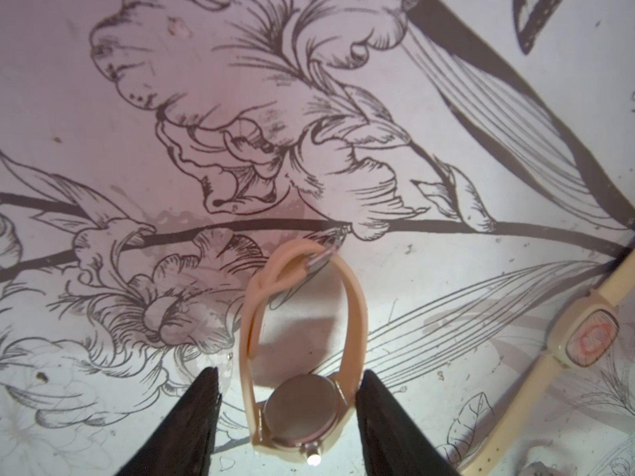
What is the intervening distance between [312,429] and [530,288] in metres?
0.123

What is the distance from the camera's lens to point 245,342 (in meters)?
0.087

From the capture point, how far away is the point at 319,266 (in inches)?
4.23

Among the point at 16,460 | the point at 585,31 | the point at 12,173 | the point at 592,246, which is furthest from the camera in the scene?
the point at 592,246

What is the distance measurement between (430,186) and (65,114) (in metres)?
0.129

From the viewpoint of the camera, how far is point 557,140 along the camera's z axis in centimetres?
12.5

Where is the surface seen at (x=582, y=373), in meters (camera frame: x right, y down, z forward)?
(0.149, 0.072, 0.171)

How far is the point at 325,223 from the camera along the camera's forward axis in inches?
4.12

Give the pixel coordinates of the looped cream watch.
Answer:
(299, 415)

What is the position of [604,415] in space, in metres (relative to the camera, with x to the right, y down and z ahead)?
(0.176, 0.103, 0.188)

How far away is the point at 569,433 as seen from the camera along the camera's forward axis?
0.601 feet

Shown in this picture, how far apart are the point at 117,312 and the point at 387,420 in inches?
3.73

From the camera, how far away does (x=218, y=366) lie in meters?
0.107

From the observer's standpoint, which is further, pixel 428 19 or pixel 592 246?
pixel 592 246

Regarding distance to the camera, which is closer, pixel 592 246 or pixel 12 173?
pixel 12 173

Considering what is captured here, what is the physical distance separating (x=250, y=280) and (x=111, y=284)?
0.049m

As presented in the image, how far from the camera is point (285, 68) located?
0.087m

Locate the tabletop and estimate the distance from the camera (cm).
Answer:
[45,123], 7.2 cm

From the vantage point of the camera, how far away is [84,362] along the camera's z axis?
3.61 inches
